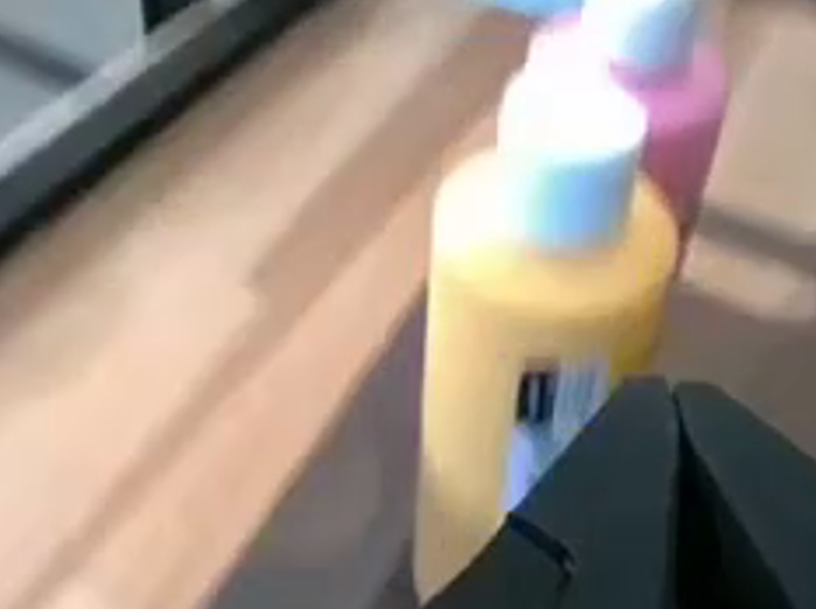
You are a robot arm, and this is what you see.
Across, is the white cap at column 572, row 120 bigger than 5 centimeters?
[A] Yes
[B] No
[B] No
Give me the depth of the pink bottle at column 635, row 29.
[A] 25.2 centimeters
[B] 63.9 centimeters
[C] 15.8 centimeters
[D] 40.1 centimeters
[A] 25.2 centimeters
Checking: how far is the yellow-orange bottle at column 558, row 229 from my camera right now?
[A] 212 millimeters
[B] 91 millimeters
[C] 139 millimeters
[A] 212 millimeters
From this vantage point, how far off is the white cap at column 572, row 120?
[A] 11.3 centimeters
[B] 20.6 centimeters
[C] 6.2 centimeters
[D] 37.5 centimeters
[B] 20.6 centimeters
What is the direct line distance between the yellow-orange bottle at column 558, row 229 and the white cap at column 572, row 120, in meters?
0.021 meters.
